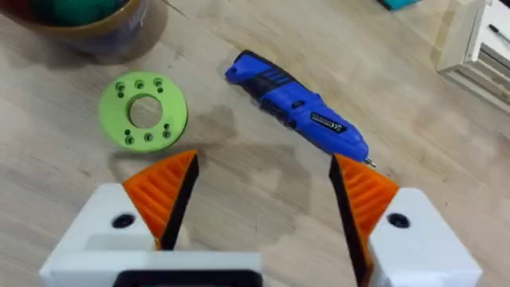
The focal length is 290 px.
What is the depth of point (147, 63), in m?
0.330
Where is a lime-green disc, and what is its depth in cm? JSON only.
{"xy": [144, 112], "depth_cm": 32.1}
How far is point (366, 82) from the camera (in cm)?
40.8
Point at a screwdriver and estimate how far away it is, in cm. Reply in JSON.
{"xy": [299, 108], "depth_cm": 33.6}
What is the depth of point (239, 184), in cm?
35.5
